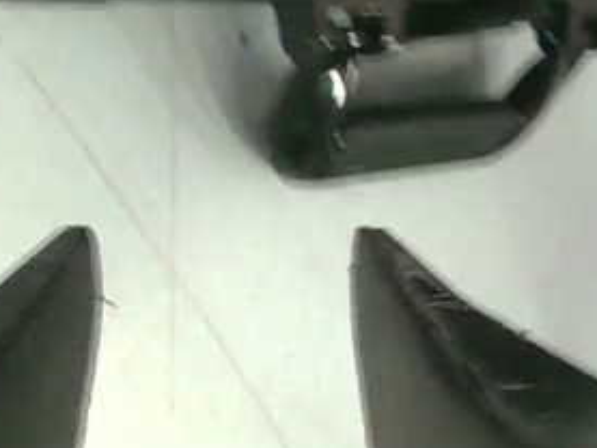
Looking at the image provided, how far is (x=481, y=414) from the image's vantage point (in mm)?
77

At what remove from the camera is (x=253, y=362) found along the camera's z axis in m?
0.289

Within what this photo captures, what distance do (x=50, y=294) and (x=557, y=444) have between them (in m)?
0.065

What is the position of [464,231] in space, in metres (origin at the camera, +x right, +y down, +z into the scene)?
(0.061, 0.002, 0.355)

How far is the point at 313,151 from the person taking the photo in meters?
0.271

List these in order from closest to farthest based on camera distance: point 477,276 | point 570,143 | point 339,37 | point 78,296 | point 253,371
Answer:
point 78,296
point 339,37
point 253,371
point 477,276
point 570,143

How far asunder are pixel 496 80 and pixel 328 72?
0.367ft

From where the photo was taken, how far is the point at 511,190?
374 millimetres

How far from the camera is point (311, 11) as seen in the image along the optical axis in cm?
23.7

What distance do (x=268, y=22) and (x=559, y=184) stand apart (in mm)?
170

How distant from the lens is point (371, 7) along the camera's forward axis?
240 millimetres

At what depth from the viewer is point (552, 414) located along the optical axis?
0.254ft

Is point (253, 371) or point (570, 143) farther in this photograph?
point (570, 143)

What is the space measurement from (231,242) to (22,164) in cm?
7.3

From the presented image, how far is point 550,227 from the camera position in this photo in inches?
15.48

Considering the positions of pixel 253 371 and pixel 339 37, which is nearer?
pixel 339 37

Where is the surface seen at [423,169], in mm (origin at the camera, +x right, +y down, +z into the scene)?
(44, -20, 336)

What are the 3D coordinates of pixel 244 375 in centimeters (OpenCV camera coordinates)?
(-1.7, 4.6, 28.7)

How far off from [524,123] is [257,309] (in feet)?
0.407

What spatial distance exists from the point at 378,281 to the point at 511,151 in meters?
0.266

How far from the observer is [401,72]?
306 millimetres

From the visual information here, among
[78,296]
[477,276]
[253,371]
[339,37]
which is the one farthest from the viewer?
[477,276]

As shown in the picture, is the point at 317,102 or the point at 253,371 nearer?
the point at 317,102
